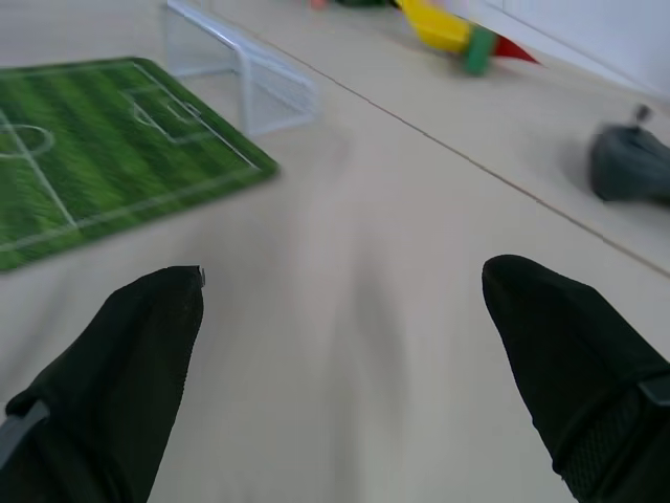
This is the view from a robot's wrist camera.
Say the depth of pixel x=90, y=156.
24.1 centimeters
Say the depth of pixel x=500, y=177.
30.1 centimeters
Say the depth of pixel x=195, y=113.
29.8 centimeters
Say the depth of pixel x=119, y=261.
18.8 centimeters
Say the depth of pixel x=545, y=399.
7.7 centimeters
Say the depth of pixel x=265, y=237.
21.5 centimeters
